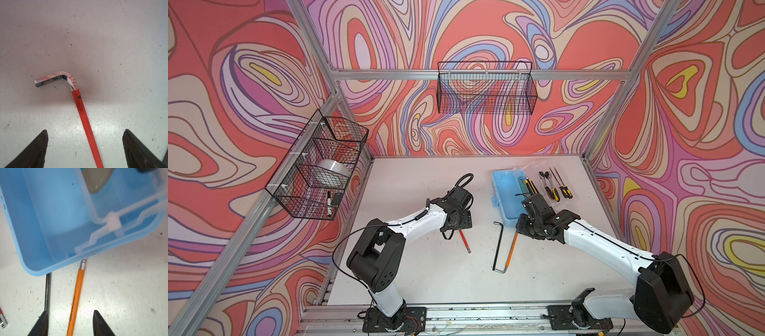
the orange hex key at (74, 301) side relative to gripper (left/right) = right
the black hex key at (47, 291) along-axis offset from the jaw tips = 0.089 metres
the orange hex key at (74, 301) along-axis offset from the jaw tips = 0.069 metres
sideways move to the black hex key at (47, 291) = left by 0.038 metres
